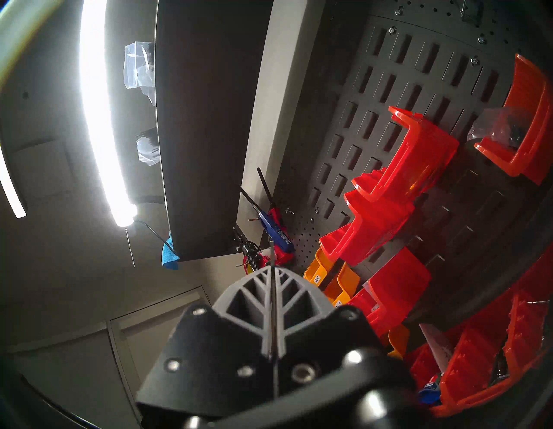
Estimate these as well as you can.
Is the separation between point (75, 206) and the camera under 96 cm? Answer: No
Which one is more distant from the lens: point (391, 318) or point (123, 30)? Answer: Point (123, 30)
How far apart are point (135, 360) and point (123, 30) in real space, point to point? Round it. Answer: 270 cm
